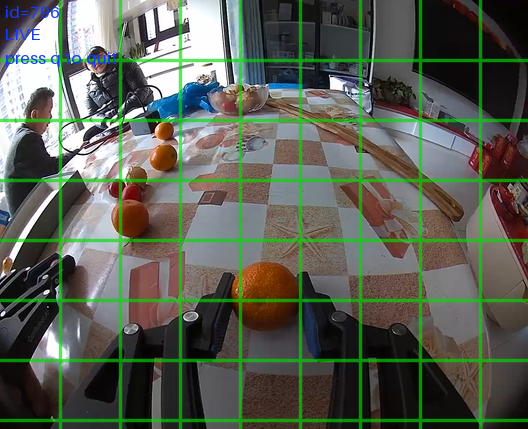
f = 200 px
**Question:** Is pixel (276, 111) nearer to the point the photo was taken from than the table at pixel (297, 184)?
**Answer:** No

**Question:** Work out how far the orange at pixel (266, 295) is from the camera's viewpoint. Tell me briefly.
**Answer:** Approximately 9.0 cm.

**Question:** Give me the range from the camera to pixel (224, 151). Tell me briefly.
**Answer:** Somewhere near 24.4 cm.

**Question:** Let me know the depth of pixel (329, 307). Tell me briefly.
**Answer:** Pixel (329, 307) sits about 8.2 cm away.

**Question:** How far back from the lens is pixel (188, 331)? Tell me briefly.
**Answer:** Estimated at 6.4 cm.

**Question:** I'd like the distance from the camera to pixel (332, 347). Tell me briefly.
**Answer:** Around 6.2 cm.

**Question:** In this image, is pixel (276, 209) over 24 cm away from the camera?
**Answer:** No

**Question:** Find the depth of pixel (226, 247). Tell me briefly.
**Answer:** It's about 14.7 cm away.

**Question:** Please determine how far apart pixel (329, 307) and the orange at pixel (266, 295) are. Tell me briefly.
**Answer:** Straight line: 3.0 cm.

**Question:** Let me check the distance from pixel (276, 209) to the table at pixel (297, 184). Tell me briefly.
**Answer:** Close to 3.9 cm.

